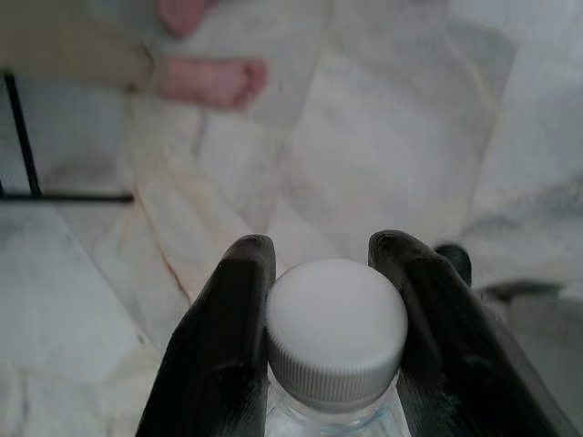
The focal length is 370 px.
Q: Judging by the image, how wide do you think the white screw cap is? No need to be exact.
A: 1 inch
